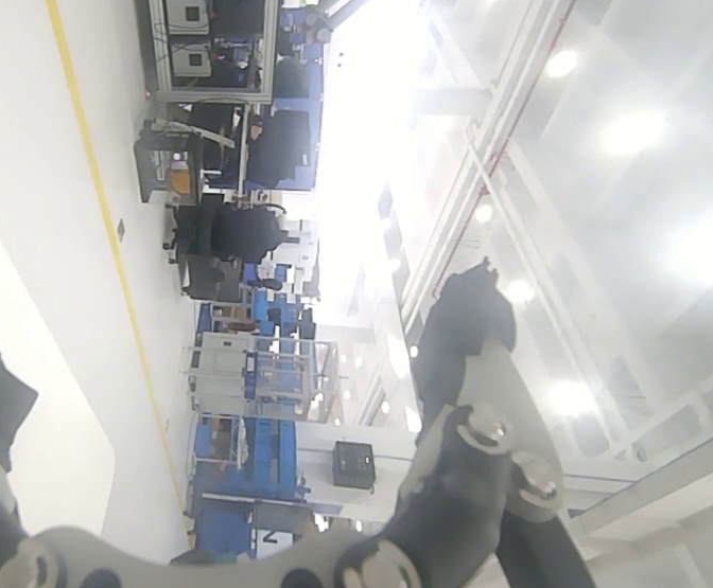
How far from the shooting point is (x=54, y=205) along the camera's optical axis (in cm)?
171.9

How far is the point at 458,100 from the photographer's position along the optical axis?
259.79 inches

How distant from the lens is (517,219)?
636.7 cm

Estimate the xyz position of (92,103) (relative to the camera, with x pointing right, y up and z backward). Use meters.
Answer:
(-1.287, 0.948, -2.006)

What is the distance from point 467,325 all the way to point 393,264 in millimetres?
7539

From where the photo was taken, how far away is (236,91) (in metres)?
3.11

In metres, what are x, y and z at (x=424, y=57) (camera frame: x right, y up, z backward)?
(0.828, 3.303, -6.904)

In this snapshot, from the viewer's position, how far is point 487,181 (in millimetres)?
6706

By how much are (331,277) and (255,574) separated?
7.30 m

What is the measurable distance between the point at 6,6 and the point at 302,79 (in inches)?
97.30

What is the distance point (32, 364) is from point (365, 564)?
566mm

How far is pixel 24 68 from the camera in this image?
136.8cm

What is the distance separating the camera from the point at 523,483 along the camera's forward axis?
0.325 feet

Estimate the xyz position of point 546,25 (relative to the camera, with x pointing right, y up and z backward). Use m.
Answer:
(1.904, 2.937, -5.768)

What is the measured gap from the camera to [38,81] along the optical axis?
1.47 meters

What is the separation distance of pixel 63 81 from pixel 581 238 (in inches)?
204.94

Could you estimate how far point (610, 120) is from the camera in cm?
517.6

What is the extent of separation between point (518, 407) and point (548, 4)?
675.0cm
